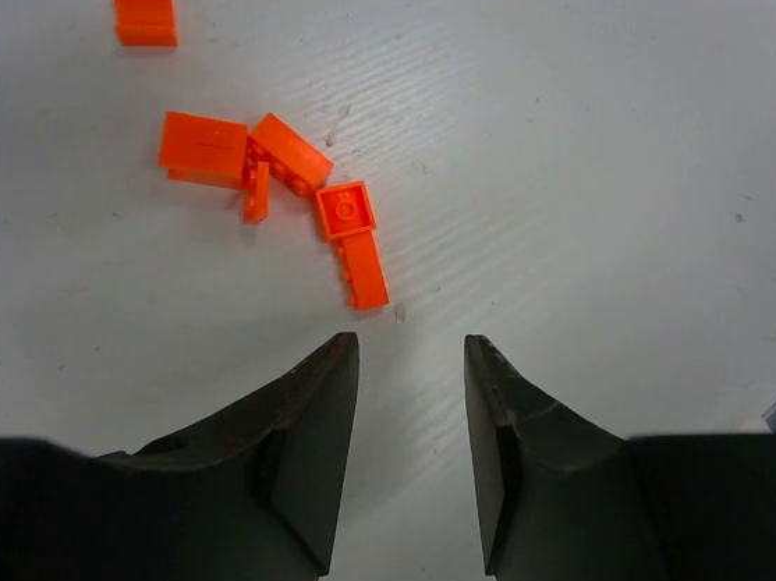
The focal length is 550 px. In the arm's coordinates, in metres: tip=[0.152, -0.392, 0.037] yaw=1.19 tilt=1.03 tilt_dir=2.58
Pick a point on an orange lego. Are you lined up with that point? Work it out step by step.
Orange lego: at (144, 0)
Where the gripper would land if lowered straight down: (394, 346)
Gap right in the picture: about -0.079 m
Gap up in the picture: about 0.102 m
Picture right, in the arm's axes = (cos(yaw), sin(yaw)) = (cos(1.19), sin(1.19)) = (0.372, 0.928)
Picture up, in the arm's axes = (-sin(yaw), cos(yaw)) = (-0.928, 0.372)
Move = gap right * picture right + gap up * picture up = -0.079 * (0.372, 0.928) + 0.102 * (-0.928, 0.372) = (-0.124, -0.035) m
New position = tip + move = (0.152, -0.392) + (-0.124, -0.035) = (0.028, -0.427) m
Length of the move = sqrt((-0.124)^2 + (-0.035)^2) = 0.129 m
Lined up (within 0.02 m)? 0.129 >= 0.02, so no
